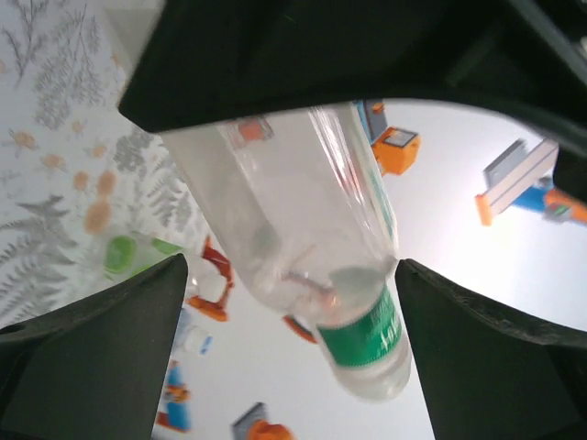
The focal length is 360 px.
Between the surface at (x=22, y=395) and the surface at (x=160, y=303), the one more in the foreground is the surface at (x=22, y=395).
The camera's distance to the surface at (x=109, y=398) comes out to 8.8 cm.
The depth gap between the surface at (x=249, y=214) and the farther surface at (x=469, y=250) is 56.6 cm.
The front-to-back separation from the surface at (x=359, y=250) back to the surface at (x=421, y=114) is 58.8 cm.
